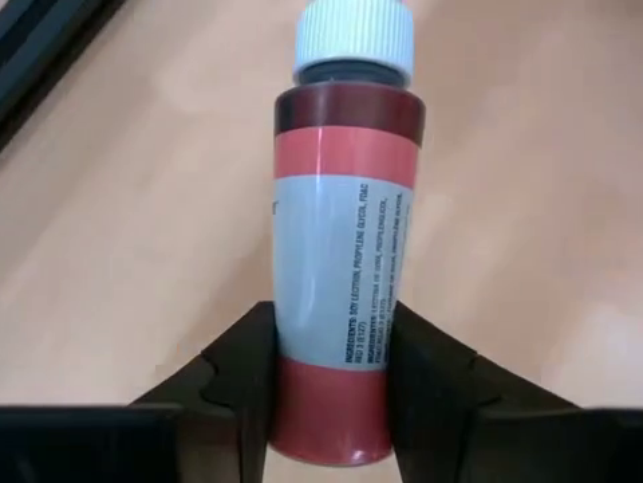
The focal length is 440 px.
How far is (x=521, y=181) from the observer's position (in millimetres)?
198

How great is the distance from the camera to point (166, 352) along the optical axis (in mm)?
164

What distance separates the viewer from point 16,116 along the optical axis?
0.499 feet

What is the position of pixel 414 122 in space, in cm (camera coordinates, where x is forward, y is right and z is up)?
(9.4, 1.9, 2.5)

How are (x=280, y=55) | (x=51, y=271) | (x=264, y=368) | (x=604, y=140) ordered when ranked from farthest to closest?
(x=604, y=140), (x=280, y=55), (x=51, y=271), (x=264, y=368)

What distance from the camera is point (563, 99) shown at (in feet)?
0.67

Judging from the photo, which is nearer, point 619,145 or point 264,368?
point 264,368

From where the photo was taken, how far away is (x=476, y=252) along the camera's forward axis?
192 millimetres

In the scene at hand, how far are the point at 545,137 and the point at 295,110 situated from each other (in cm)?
15.3

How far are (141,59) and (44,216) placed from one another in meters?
0.07

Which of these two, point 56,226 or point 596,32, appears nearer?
point 56,226

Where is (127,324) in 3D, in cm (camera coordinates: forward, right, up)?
(16.1, -7.5, -3.2)

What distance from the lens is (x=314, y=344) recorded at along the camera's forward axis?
0.291 ft

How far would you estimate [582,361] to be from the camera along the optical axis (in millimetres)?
201

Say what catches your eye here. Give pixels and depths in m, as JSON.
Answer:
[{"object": "small food coloring bottle", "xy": [344, 228], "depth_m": 0.089}]

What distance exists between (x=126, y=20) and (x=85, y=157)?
0.185ft

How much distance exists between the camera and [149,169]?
0.17 meters

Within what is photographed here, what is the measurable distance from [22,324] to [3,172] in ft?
0.19
